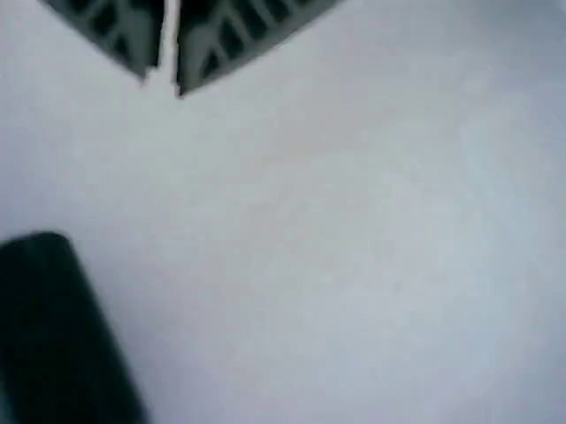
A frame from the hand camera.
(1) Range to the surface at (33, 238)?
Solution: Depth: 8.0in.
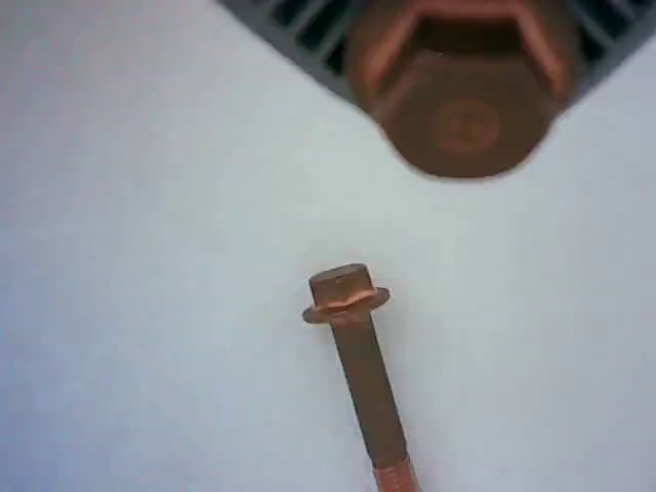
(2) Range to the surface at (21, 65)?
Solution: Depth: 10.1in.
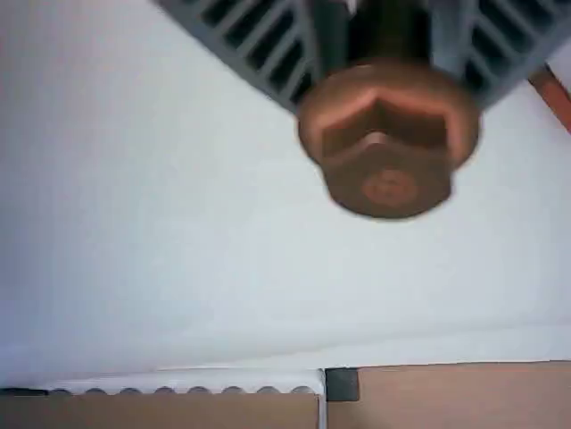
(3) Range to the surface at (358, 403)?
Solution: Depth: 12.0in.
